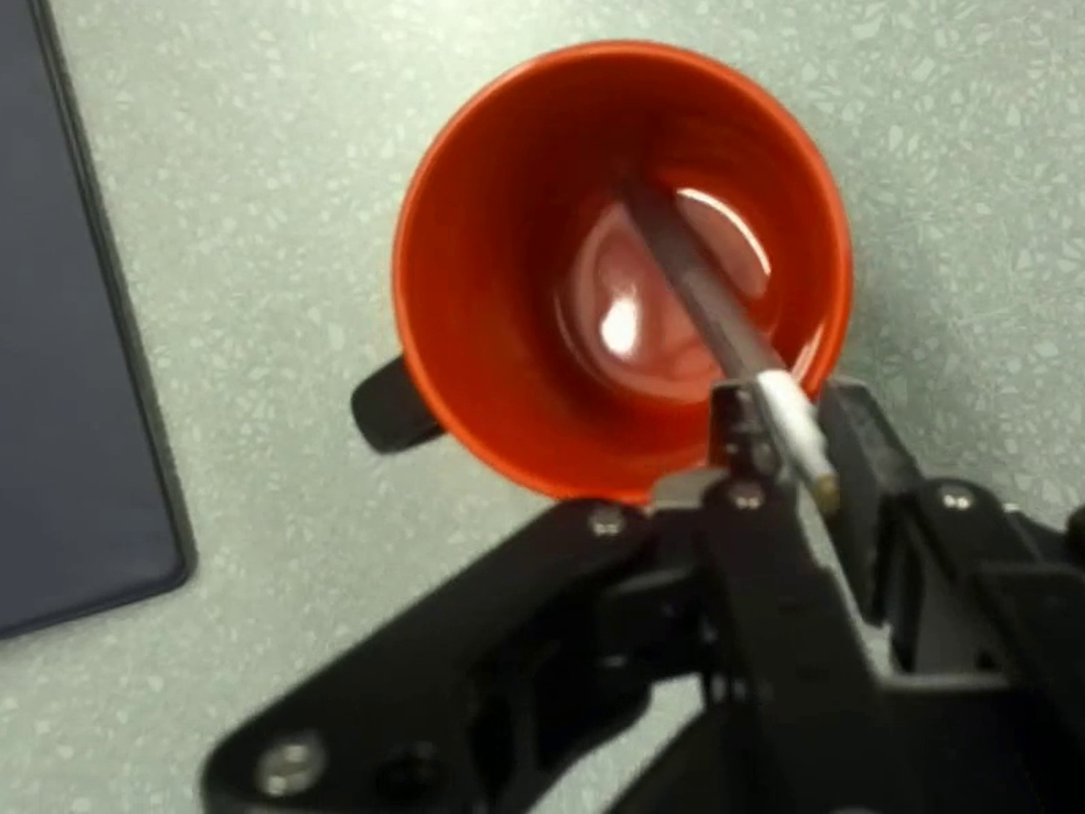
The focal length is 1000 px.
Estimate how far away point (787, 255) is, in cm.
23.0
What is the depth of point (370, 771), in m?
0.084
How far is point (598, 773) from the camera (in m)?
0.269
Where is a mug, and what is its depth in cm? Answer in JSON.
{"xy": [554, 366], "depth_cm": 24.8}
